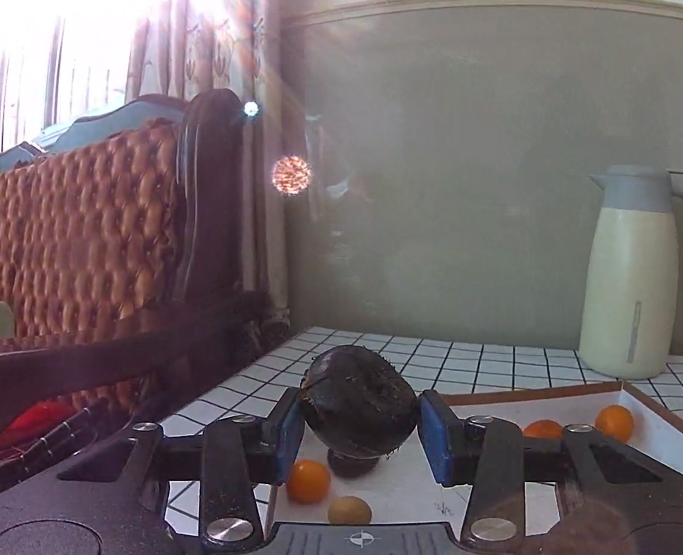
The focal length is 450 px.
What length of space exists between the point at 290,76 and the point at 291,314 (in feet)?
1.41

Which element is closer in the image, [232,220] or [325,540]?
[325,540]

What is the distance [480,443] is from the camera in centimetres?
9.8

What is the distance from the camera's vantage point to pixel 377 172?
2.352ft

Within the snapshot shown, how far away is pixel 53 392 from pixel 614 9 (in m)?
0.90

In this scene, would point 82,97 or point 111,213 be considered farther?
point 82,97

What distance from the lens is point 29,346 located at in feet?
1.16

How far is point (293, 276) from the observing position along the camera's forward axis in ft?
2.62

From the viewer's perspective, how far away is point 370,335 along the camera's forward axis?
0.71 meters

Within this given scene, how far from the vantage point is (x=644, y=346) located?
1.523ft

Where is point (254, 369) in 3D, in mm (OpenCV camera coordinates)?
(-113, 117, 563)

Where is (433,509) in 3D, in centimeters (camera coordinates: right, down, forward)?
(6.4, 16.6, 28.8)

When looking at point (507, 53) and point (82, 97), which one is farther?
point (82, 97)

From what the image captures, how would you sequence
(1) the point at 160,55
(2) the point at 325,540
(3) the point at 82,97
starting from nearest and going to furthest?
(2) the point at 325,540 < (1) the point at 160,55 < (3) the point at 82,97

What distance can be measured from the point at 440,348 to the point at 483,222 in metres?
0.20

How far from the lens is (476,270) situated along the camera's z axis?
0.68 m

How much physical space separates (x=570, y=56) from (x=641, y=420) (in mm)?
535

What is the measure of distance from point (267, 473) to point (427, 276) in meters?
0.63

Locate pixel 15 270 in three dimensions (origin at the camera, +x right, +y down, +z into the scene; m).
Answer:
(-0.719, -0.021, 0.803)

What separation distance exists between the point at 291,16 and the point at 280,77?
5.35 inches

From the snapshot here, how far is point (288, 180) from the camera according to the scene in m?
0.78

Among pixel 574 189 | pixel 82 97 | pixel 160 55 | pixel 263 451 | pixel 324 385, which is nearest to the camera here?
pixel 263 451

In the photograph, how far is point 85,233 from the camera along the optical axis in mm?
699
